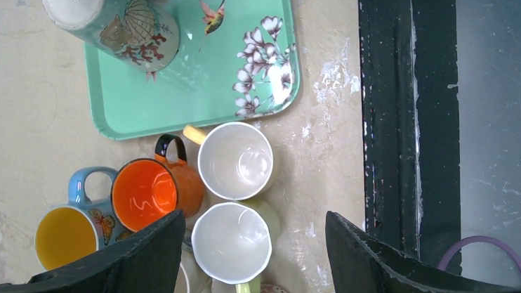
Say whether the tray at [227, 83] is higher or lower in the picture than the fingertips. In the picture, the tray at [227, 83] appears higher than the fingertips.
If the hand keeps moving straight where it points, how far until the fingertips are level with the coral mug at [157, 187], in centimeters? Close to 18.2 cm.
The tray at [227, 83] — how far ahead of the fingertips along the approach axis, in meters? About 0.283 m.
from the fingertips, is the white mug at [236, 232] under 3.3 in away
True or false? false
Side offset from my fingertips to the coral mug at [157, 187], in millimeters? Roughly 150 mm left.
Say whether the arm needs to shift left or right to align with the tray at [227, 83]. For the tray at [227, 83], it's left.
